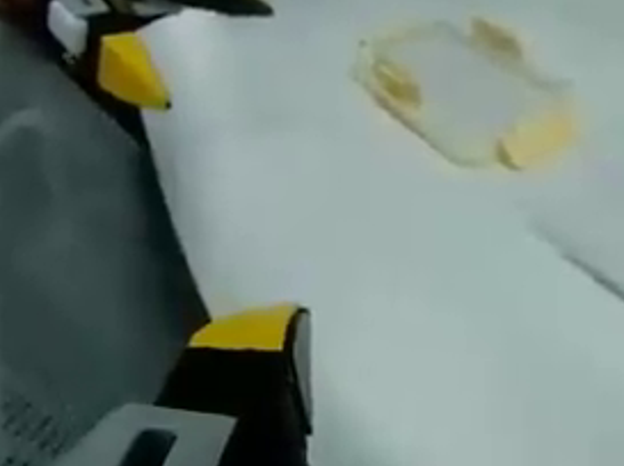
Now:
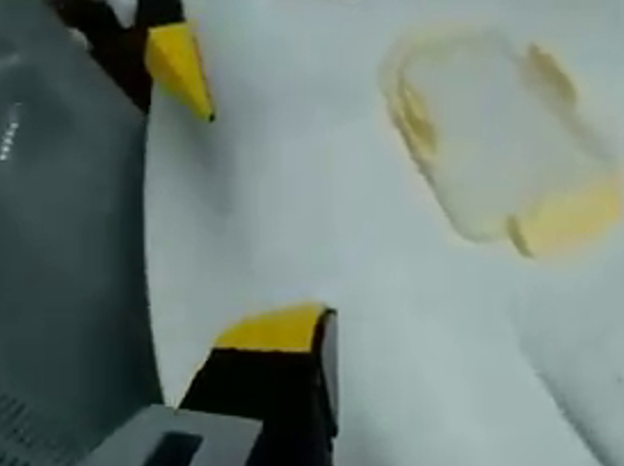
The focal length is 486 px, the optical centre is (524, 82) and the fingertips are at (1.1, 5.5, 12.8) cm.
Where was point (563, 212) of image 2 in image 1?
[535, 134]
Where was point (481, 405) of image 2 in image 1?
[508, 279]
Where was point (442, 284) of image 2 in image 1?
[451, 201]
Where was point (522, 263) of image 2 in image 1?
[511, 175]
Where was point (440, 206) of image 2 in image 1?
[431, 147]
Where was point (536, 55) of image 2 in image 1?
[481, 27]
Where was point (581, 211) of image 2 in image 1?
[549, 131]
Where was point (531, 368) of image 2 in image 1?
[539, 240]
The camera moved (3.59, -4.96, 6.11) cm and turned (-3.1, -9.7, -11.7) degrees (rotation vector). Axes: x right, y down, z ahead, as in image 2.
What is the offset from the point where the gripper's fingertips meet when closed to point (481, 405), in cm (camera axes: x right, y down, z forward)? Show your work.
In image 1: (508, 279)
Lens distortion: too large to triangulate
Estimated depth ≈ 17.6 cm
Right of the camera ≈ -1.9 cm
Down from the camera ≈ 14.0 cm
From the fingertips = (right, down, depth) - fingertips = (-1.9, 14.0, 17.6) - (1.1, 5.5, 12.8) = (-3.0, 8.5, 4.8) cm
Between the fingers? no
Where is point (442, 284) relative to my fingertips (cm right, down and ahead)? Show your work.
In image 1: (451, 201)
Lens distortion: too large to triangulate
Estimated depth ≈ 22.3 cm
Right of the camera ≈ -4.0 cm
Down from the camera ≈ 10.0 cm
From the fingertips = (right, down, depth) - fingertips = (-4.0, 10.0, 22.3) - (1.1, 5.5, 12.8) = (-5.1, 4.5, 9.5) cm
Between the fingers? no
